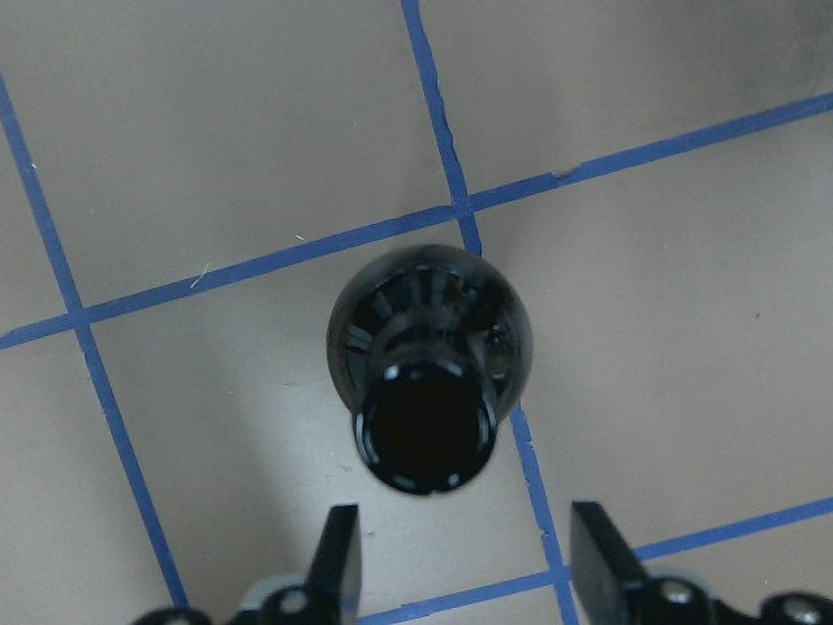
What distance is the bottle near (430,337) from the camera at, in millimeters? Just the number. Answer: 161
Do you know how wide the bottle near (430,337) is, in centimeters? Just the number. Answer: 7
